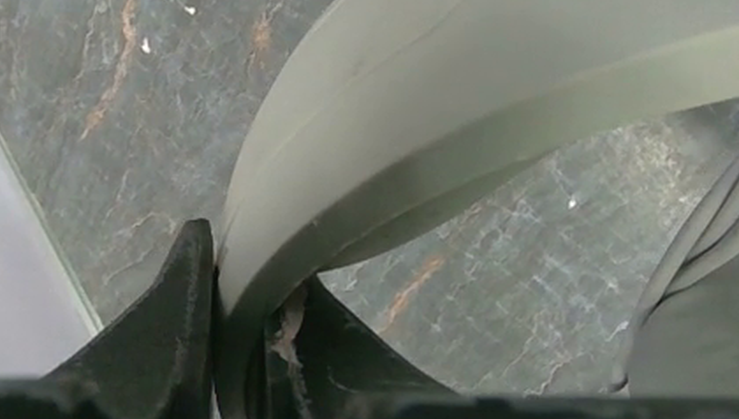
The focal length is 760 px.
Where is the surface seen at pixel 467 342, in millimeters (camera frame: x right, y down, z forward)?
(52, 73, 446)

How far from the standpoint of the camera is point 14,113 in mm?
576

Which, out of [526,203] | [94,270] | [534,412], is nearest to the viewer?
[534,412]

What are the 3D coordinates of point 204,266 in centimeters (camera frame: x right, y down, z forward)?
(-2.6, 0.9, 11.7)

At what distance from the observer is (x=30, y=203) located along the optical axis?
1.966 feet

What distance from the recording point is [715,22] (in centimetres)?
6.9

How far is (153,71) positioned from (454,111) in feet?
1.493

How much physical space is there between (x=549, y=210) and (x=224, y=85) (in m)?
0.210

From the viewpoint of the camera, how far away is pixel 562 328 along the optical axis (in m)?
0.419

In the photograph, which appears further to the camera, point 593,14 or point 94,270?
point 94,270

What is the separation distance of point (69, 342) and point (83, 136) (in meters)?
0.204

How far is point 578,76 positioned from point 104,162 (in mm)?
517

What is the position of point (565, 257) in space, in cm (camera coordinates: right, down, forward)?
(9.7, 2.3, 40.7)

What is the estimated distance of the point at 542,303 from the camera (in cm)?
41.9

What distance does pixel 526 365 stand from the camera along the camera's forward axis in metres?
0.433

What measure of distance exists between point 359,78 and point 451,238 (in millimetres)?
348

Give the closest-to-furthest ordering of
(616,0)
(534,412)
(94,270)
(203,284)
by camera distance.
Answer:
(534,412)
(616,0)
(203,284)
(94,270)

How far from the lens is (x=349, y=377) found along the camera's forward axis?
80 mm

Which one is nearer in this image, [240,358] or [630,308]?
[240,358]

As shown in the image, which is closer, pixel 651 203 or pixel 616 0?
pixel 616 0

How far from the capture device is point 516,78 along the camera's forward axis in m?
0.076

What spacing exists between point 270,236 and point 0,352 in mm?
594

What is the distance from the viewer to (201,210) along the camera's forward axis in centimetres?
51.1
